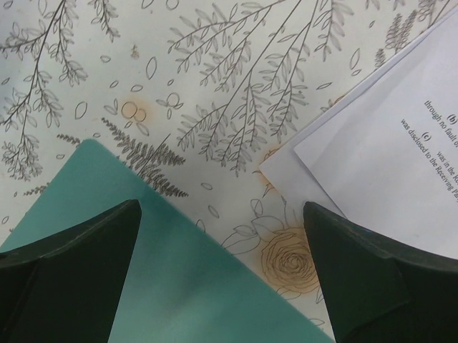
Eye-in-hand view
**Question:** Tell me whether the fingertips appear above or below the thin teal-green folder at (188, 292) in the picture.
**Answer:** above

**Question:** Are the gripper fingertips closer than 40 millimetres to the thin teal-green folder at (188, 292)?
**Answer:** no

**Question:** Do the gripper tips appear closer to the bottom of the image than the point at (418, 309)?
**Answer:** no

